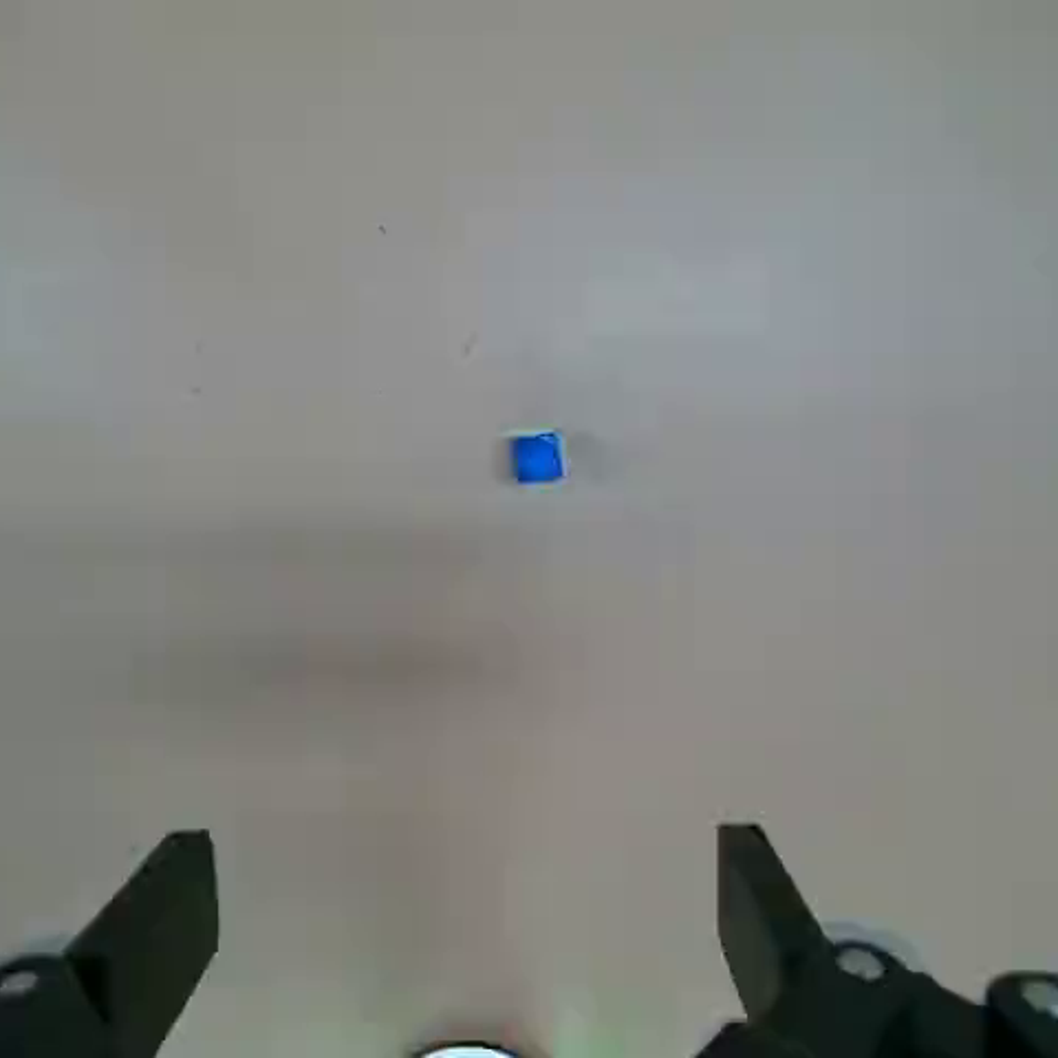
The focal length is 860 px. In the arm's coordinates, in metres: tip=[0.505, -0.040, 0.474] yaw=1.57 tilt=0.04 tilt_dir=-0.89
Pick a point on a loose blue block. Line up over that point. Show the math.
Loose blue block: at (538, 457)
Going straight down, the gripper lands at: (529, 517)
Gap right in the image ≈ 0.008 m
Gap up in the image ≈ 0.046 m
Image right, in the arm's axes = (cos(yaw), sin(yaw)) = (cos(1.57), sin(1.57)) = (0.001, 1.000)
Image up, in the arm's axes = (-sin(yaw), cos(yaw)) = (-1.000, 0.001)
Move = gap right * image right + gap up * image up = 0.008 * (0.001, 1.000) + 0.046 * (-1.000, 0.001) = (-0.046, 0.008) m
New position = tip + move = (0.505, -0.040) + (-0.046, 0.008) = (0.459, -0.032) m
Distance to move = sqrt((-0.046)^2 + 0.008^2) = 0.047 m
Lined up before the move (within 0.02 m)? 0.047 >= 0.02, so no
